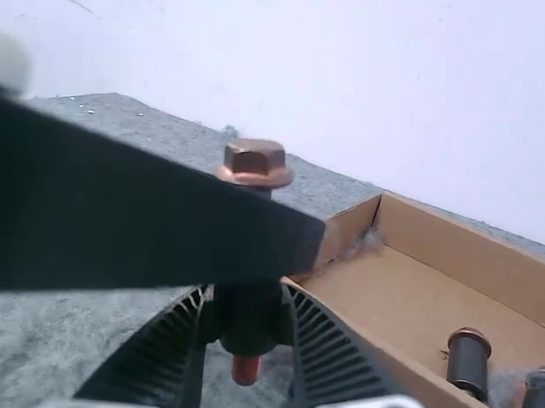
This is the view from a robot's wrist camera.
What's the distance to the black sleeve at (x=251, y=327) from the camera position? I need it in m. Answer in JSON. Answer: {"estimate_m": 0.117}
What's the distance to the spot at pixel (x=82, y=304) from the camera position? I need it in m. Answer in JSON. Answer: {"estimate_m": 0.227}
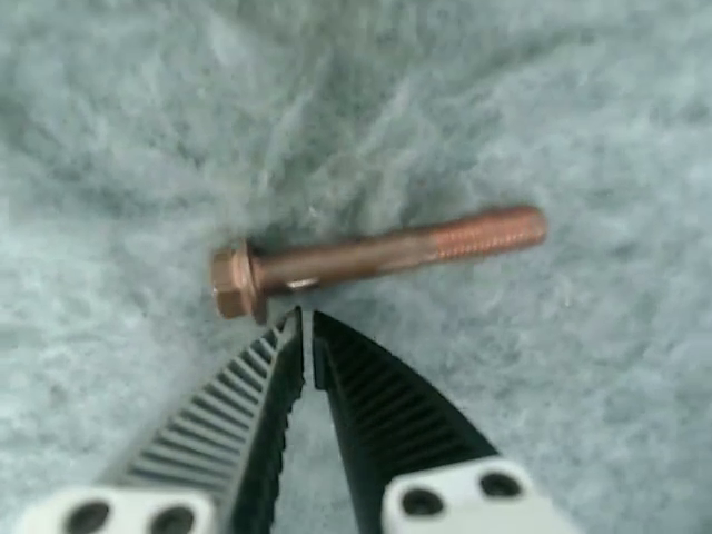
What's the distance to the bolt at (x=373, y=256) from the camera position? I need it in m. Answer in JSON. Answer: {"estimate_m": 0.114}
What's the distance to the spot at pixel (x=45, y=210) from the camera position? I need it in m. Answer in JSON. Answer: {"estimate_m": 0.112}
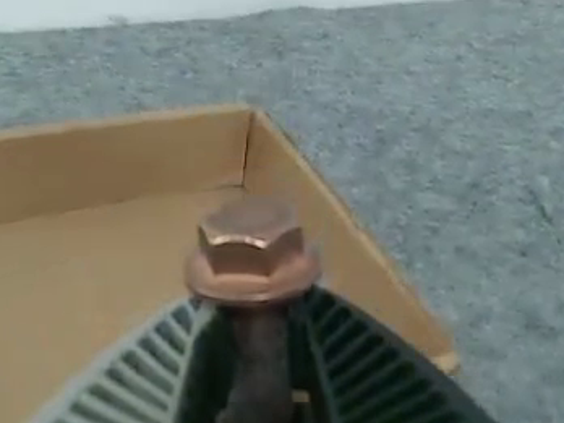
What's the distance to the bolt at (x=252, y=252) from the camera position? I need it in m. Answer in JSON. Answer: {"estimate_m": 0.114}
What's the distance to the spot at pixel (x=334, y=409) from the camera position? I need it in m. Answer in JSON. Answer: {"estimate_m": 0.095}
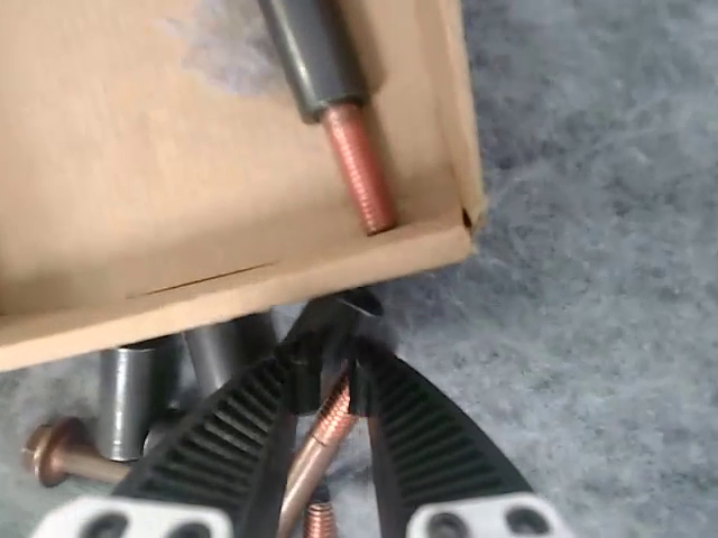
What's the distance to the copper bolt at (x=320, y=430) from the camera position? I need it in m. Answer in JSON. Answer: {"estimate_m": 0.131}
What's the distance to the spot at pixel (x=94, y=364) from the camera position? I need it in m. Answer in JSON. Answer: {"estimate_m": 0.162}
